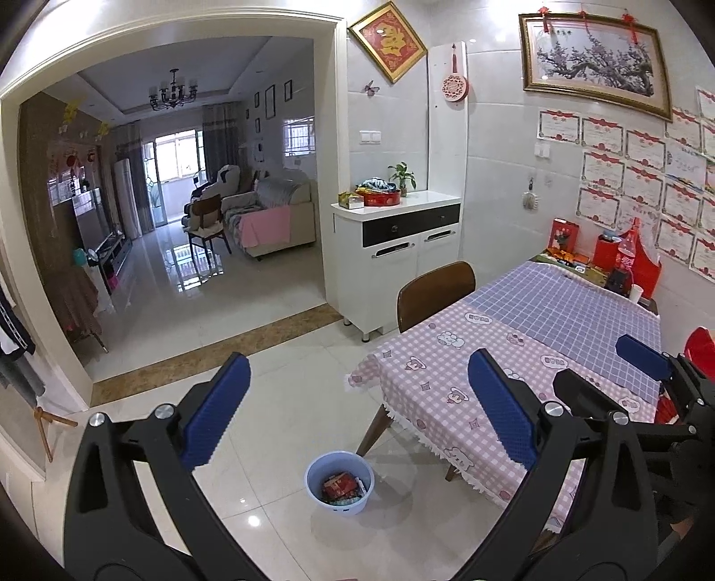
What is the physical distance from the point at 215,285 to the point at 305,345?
141.2cm

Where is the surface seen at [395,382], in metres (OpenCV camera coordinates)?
(0.087, 0.258, 0.625)

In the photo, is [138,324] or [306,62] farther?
[306,62]

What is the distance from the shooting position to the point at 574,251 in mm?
1256

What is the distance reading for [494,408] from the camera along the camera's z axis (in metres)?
0.087

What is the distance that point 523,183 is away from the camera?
1438 mm

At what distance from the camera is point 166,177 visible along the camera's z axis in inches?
184.48

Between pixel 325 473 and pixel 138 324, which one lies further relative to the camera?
pixel 138 324

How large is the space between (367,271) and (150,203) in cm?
568.6

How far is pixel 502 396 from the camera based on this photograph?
0.271 ft

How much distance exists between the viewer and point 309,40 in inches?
89.63

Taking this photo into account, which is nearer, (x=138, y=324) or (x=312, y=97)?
(x=138, y=324)

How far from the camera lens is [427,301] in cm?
91.0

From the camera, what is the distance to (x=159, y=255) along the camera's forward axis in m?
3.383

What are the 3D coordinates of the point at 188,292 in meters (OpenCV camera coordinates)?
(-1.754, 0.176, 2.440)

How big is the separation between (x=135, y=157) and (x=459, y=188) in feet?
20.301

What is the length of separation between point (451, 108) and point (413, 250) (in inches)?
42.80

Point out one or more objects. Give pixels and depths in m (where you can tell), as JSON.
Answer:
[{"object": "bottle", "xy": [626, 257]}, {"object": "light blue bin", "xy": [338, 482], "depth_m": 0.862}, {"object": "white cabinet", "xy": [396, 246], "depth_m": 1.649}, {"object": "table", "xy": [559, 340], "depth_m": 0.696}, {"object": "brown chair", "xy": [436, 291], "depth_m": 0.947}]
